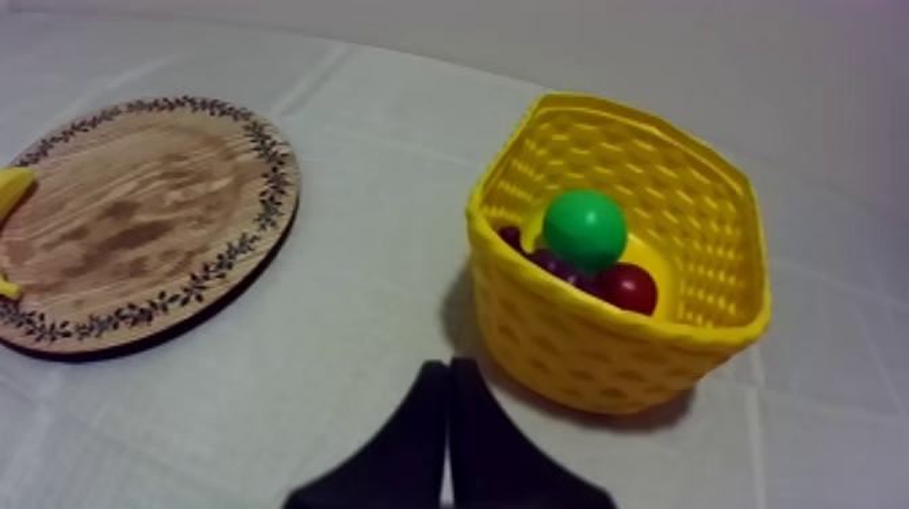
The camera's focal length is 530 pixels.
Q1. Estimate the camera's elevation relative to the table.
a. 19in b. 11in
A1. b

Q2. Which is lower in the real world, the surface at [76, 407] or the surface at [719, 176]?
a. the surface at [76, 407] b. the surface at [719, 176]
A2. a

